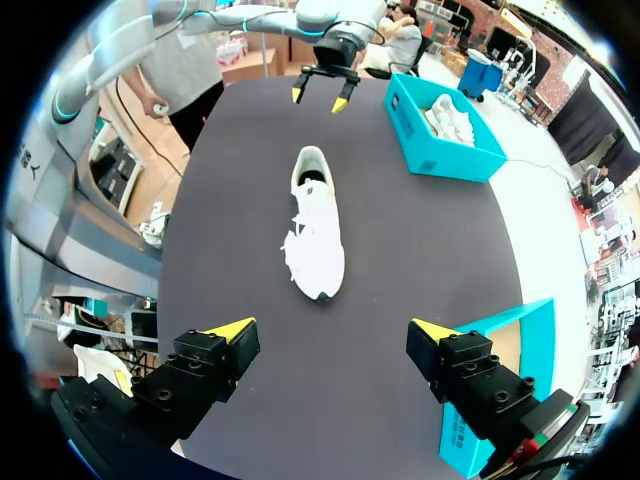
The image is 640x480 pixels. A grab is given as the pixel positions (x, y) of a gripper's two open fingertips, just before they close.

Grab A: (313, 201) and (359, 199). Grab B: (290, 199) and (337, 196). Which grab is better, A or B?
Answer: B

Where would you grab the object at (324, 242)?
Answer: [[291, 202], [337, 199]]

